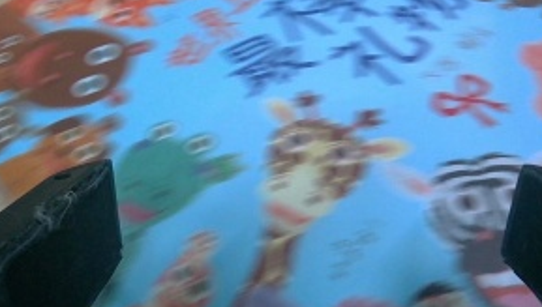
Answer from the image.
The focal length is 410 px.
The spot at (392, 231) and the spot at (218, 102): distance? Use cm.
approx. 7.5 cm

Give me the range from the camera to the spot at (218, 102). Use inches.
approx. 5.8 in

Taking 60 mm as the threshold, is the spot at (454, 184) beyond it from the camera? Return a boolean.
true

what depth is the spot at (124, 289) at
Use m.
approx. 0.116 m

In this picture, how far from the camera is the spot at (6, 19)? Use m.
approx. 0.177 m

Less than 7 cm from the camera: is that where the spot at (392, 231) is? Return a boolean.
false

